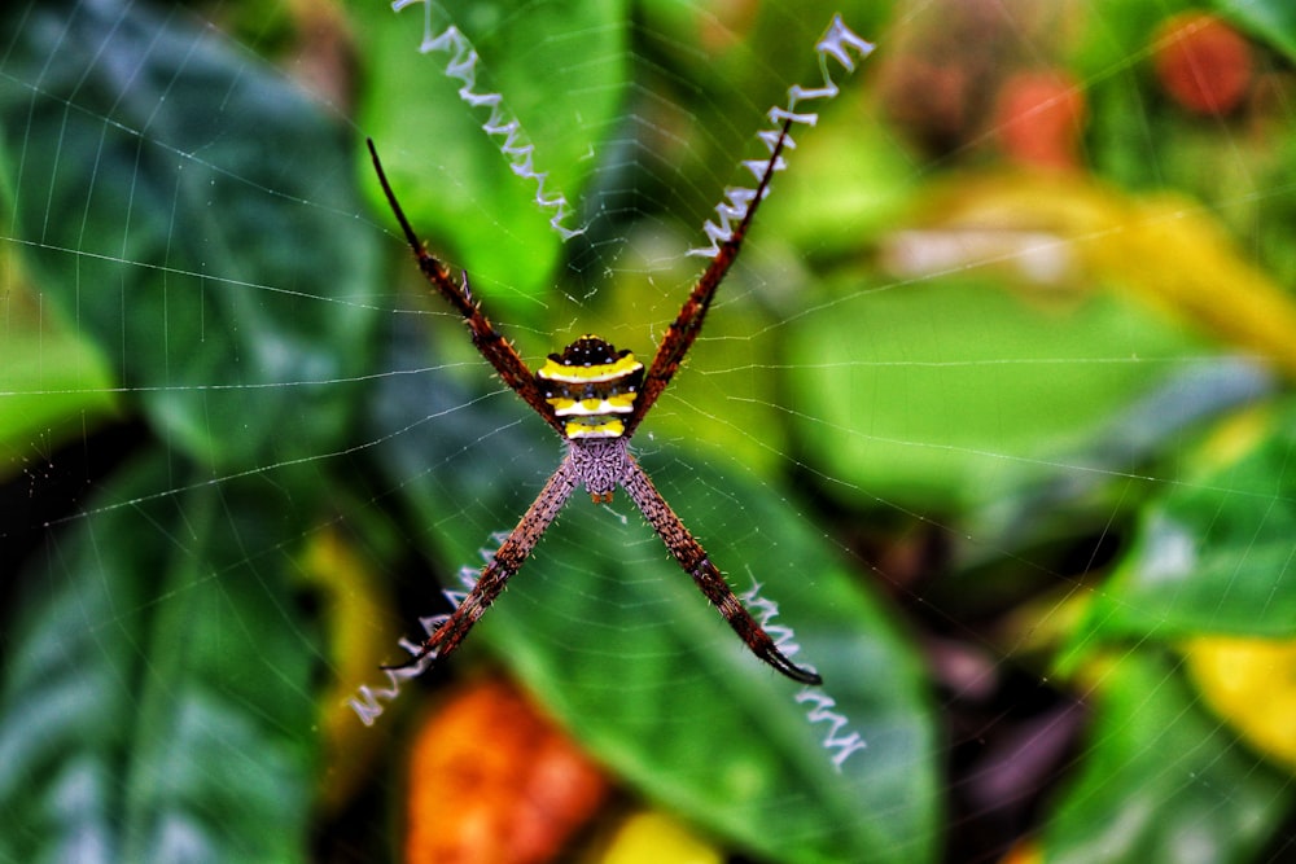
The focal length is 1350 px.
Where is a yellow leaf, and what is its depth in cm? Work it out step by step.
Location: (346, 654)
Opposite edges: (336, 533), (349, 794)
Size in pixels = √((349 - 336)² + (794 - 533)²) = 261 px
Real size ≈ 2.5 cm
Distance = focal length × real size / size in pixels = 1350 × 2.5 / 261 = 12.9 cm
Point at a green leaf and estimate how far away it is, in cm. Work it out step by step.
Location: (963, 385)
Opposite edges: (796, 412), (1189, 342)
Size in pixels = √((1189 - 796)² + (412 - 342)²) = 399 px
Real size ≈ 3.8 cm
Distance = focal length × real size / size in pixels = 1350 × 3.8 / 399 = 12.9 cm
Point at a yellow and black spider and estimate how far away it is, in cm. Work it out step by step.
Location: (594, 435)
Opposite edges: (372, 144), (765, 661)
Size in pixels = √((765 - 372)² + (661 - 144)²) = 649 px
Real size ≈ 5.9 cm
Distance = focal length × real size / size in pixels = 1350 × 5.9 / 649 = 12.3 cm
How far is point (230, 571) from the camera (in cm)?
13.1
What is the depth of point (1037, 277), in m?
0.13
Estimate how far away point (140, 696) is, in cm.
13.1
